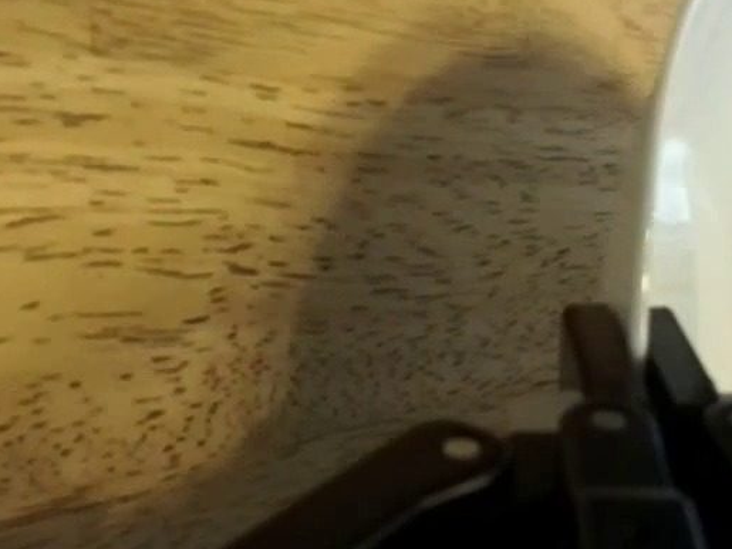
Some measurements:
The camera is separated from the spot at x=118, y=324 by 16.2 cm.
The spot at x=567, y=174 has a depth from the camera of 24.5 cm.
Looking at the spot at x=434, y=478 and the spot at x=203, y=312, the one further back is the spot at x=203, y=312.
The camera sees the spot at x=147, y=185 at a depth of 16.6 cm.
